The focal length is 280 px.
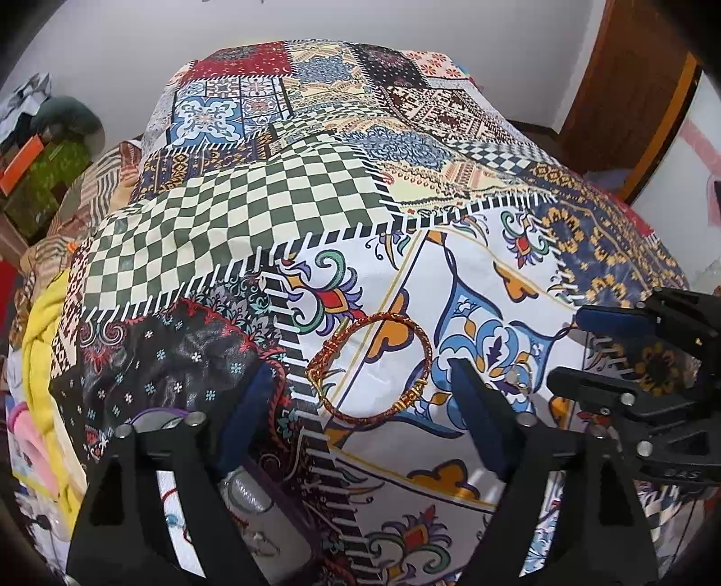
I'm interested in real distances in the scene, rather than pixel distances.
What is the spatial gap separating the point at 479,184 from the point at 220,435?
0.232m

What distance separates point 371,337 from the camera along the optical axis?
147 millimetres

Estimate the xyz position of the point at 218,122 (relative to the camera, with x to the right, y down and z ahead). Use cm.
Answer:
(-23.5, -27.4, 34.8)

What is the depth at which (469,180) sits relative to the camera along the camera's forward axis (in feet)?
0.678

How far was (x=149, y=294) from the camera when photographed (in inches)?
5.91

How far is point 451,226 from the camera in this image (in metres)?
0.168

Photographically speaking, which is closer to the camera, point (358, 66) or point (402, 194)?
point (402, 194)

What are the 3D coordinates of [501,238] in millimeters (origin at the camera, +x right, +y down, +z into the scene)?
(96, -36, 172)

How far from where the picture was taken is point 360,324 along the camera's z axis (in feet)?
0.485

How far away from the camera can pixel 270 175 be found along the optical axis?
18.7 centimetres

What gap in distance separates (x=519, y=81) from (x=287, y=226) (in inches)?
79.11

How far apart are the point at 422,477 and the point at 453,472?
1.7cm

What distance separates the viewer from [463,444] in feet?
0.410

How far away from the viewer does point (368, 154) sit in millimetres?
209

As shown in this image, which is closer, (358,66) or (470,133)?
(470,133)

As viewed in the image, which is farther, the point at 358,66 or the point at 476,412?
the point at 358,66

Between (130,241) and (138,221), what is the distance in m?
0.022
